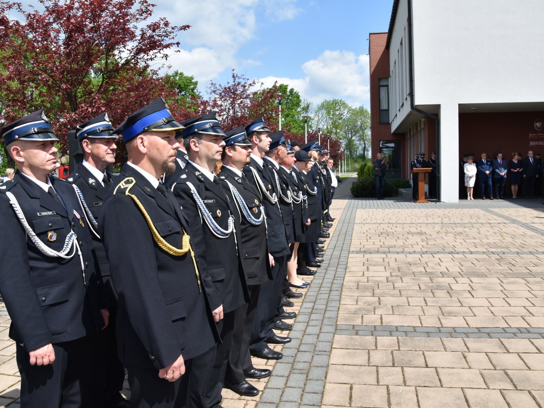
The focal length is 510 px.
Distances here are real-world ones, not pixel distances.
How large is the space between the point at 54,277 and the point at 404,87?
23.6 m

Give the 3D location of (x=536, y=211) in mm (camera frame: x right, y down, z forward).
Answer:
(8218, 238, 15794)

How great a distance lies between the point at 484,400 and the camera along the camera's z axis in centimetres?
364

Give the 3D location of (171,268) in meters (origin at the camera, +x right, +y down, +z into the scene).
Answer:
(-0.50, 0.32, 2.55)

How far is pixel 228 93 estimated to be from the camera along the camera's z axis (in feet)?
54.1

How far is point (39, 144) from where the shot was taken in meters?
2.96

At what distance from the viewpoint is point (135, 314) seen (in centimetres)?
237

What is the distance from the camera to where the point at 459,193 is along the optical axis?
71.0 ft

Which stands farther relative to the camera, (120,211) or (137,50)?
(137,50)

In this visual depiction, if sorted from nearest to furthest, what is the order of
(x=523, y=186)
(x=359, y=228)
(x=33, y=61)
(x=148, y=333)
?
(x=148, y=333) < (x=33, y=61) < (x=359, y=228) < (x=523, y=186)

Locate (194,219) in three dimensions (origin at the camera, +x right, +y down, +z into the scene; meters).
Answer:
(-0.50, 0.10, 3.27)

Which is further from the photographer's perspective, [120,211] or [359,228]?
[359,228]

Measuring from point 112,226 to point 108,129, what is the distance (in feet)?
5.98

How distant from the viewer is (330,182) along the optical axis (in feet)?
40.0

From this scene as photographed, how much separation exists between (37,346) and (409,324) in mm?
3883

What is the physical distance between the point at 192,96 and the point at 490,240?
11.2 m

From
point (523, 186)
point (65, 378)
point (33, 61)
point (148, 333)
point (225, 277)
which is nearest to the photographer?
point (148, 333)

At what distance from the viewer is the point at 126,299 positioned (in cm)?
237

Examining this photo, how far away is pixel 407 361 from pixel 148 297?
111 inches

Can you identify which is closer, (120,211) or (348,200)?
(120,211)

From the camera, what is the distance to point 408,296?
6404 millimetres

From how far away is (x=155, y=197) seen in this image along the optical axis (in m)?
2.58

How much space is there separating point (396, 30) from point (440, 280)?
79.0 feet
